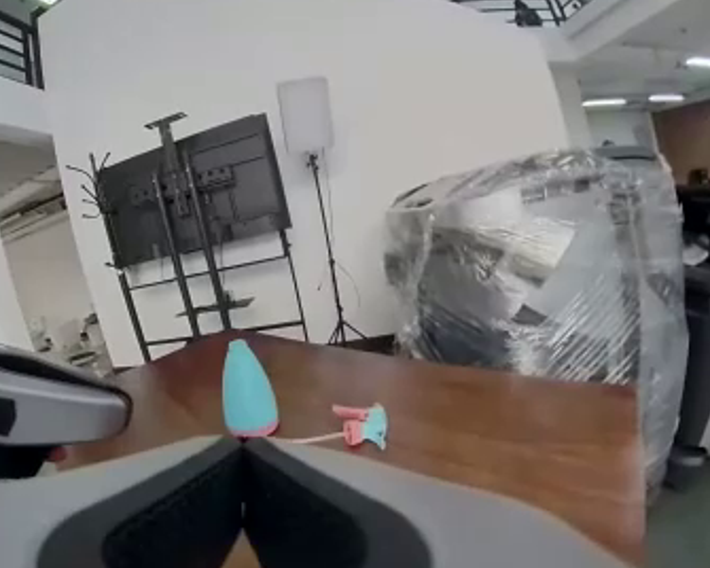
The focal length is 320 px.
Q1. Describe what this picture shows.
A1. A wooden table holds a teal bottle-shaped object and a pink and teal nozzle-like piece, with a gripper in the foreground and a screen on a stand, a light on a tripod and a plastic-wrapped pile behind.

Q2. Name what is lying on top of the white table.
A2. The table is brown, not white; a teal bottle-like object and a pink and teal piece are on it.

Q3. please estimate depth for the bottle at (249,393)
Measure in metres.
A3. 0.42 meters.

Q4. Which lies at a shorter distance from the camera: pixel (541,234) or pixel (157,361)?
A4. Pixel (541,234).

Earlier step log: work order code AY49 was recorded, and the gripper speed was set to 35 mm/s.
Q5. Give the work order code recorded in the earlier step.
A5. AY49

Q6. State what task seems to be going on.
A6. A gripper seems to be about to handle the parts of what looks like a spray bottle on a table.

